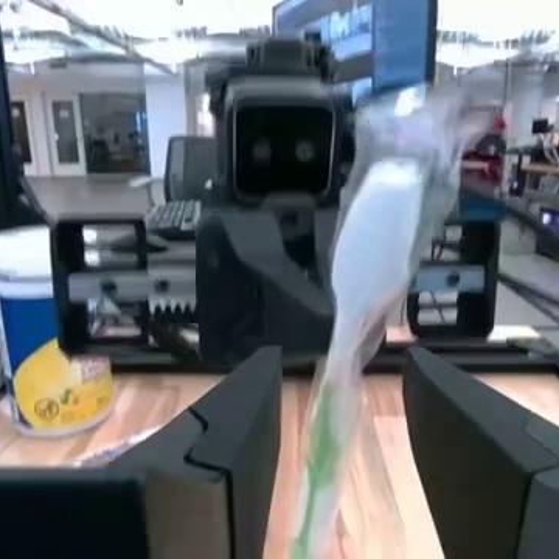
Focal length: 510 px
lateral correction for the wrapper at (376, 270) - right by 0.4 cm
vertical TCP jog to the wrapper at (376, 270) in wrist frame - up by 2.6 cm
